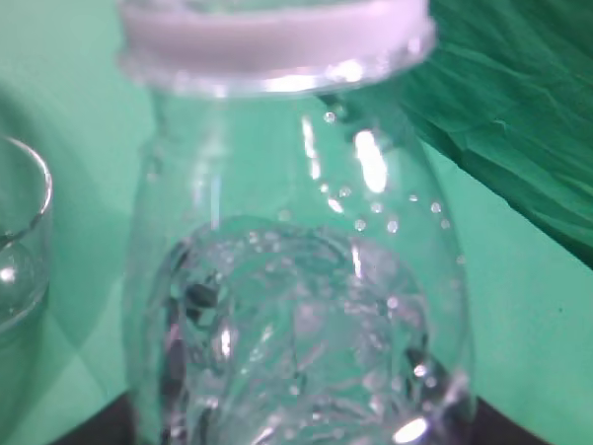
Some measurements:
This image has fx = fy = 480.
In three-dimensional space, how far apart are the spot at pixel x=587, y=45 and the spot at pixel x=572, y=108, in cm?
4.8 centimetres
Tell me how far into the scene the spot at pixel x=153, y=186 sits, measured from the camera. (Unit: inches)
13.5 inches
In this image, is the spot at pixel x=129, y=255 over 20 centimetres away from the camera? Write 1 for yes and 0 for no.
1
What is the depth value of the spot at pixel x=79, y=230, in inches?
11.9 inches
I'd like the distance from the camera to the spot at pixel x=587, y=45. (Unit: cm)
36.7 centimetres
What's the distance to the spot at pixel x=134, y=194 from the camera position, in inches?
13.1 inches
